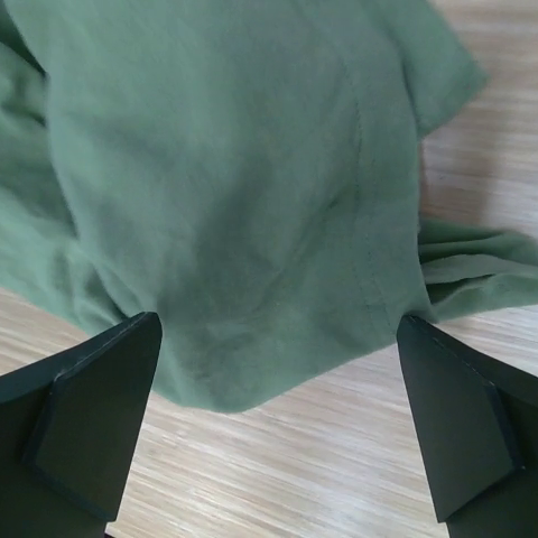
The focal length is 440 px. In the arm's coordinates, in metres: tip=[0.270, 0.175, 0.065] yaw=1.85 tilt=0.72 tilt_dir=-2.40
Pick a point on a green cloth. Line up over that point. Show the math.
Green cloth: pixel (201, 163)
Where the gripper would land: (292, 306)
Offset right in the picture ≈ -0.030 m
Offset up in the picture ≈ 0.052 m
Picture right, in the arm's axes = (cos(yaw), sin(yaw)) = (cos(1.85), sin(1.85)) = (-0.276, 0.961)
Picture up, in the arm's axes = (-sin(yaw), cos(yaw)) = (-0.961, -0.276)
Move = offset right * picture right + offset up * picture up = -0.030 * (-0.276, 0.961) + 0.052 * (-0.961, -0.276) = (-0.042, -0.043) m
Goal = tip + move = (0.270, 0.175) + (-0.042, -0.043) = (0.228, 0.132) m
Length of the move = sqrt((-0.042)^2 + (-0.043)^2) = 0.060 m
Lined up before the move (within 0.02 m)? 0.060 >= 0.02, so no
